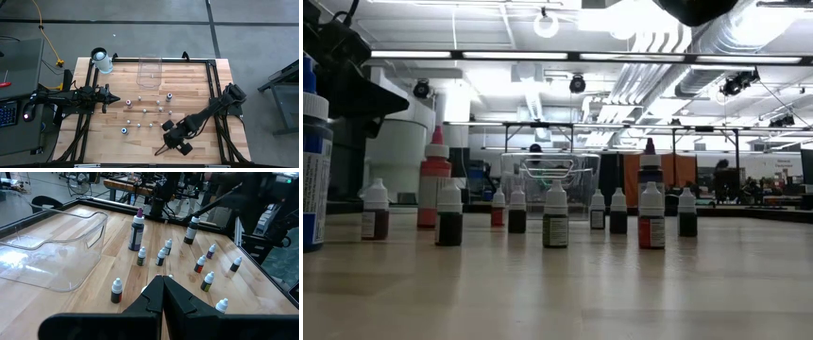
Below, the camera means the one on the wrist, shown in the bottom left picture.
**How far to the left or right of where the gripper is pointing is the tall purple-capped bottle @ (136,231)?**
Left: 4.7 centimetres

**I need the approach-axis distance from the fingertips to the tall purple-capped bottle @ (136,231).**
About 30.6 centimetres

